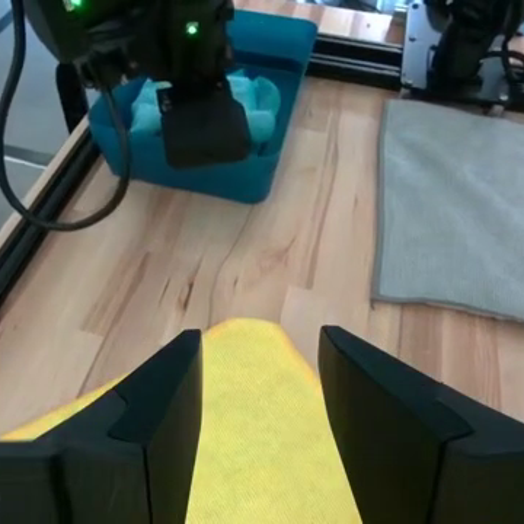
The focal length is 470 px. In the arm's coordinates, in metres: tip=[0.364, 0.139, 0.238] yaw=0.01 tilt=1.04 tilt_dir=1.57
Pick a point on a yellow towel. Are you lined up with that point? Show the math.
Yellow towel: pixel (267, 479)
Where the gripper would land if lowered straight down: below the image
Error right in the image ≈ 0.026 m
Error up in the image ≈ 0.037 m
Image right, in the arm's axes = (cos(yaw), sin(yaw)) = (cos(0.01), sin(0.01)) = (1.000, 0.010)
Image up, in the arm's axes = (-sin(yaw), cos(yaw)) = (-0.010, 1.000)
Move = error right · image right + error up · image up = 0.026 · (1.000, 0.010) + 0.037 · (-0.010, 1.000) = (0.026, 0.037) m
Target = tip + move = (0.364, 0.139) + (0.026, 0.037) = (0.390, 0.176) m
Length of the move = √(0.026² + 0.037²) = 0.045 m
Lined up (within 0.02 m)? 0.045 ≥ 0.02, so no
